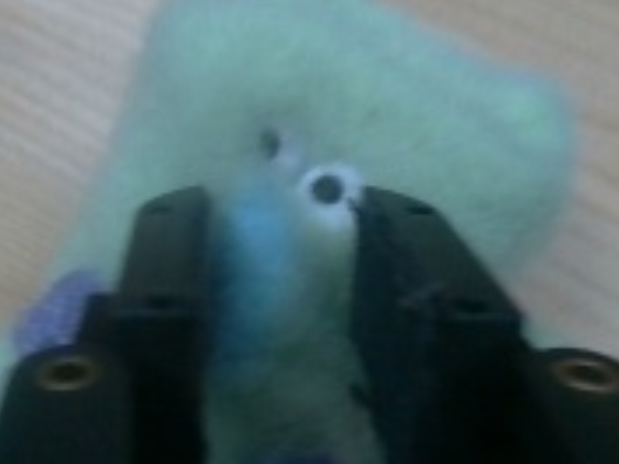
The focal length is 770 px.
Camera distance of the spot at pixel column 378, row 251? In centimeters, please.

8.2 cm

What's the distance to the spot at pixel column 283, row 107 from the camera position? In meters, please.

0.095 m

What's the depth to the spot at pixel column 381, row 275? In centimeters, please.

8.1 cm

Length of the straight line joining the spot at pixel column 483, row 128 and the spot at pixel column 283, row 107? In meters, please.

0.024 m

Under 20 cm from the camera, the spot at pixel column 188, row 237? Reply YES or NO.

YES

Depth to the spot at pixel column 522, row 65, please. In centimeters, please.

18.0 cm

